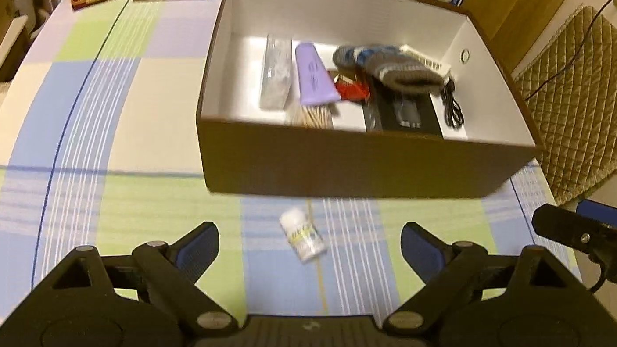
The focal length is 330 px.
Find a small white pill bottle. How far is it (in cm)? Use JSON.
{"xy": [303, 236], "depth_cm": 28.7}
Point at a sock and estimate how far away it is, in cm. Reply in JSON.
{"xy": [396, 69], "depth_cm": 35.0}
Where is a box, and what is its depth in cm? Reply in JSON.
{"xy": [252, 152], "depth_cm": 25.8}
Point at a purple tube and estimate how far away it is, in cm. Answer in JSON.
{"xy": [317, 89], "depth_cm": 37.7}
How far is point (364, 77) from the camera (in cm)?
39.8
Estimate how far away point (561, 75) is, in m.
0.715
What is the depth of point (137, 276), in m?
0.082
